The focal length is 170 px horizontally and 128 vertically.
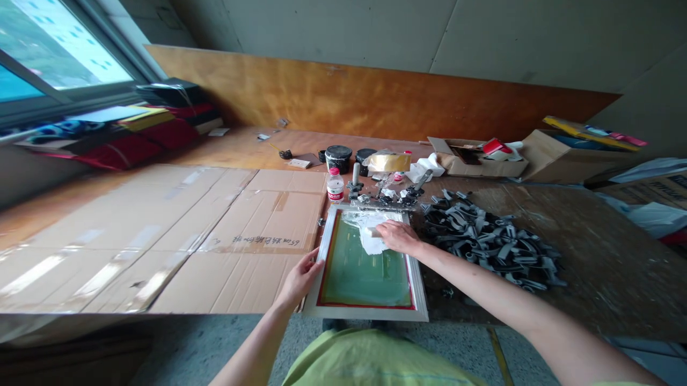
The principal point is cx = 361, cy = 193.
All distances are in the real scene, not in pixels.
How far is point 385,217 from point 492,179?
780 millimetres

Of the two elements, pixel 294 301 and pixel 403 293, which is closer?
pixel 294 301

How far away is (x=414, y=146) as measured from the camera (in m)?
1.160

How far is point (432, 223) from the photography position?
24.06 inches

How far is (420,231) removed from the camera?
578mm

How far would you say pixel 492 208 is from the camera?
77.6cm

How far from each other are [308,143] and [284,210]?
2.085 ft

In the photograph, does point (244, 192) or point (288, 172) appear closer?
point (244, 192)

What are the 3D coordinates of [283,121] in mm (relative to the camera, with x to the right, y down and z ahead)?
(-518, -634, 1115)

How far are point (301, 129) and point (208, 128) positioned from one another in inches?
21.05

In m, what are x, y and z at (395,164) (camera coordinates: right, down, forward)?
(0.080, -0.086, 0.390)

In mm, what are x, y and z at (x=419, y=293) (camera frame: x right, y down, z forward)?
(129, 298, 370)

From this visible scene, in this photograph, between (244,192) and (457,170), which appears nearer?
(244,192)

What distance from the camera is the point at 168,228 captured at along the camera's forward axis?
0.538 m

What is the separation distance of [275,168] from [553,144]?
1358mm

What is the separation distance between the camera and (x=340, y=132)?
3.898 feet

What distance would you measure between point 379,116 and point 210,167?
1002mm

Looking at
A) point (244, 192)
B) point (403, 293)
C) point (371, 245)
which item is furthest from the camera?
point (244, 192)

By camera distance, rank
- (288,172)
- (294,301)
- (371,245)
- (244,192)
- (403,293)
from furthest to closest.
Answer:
(288,172), (244,192), (371,245), (403,293), (294,301)

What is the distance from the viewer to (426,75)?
0.839m

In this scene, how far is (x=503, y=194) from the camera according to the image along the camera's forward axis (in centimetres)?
85.8

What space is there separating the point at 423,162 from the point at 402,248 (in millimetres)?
706

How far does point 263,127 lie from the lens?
46.03 inches
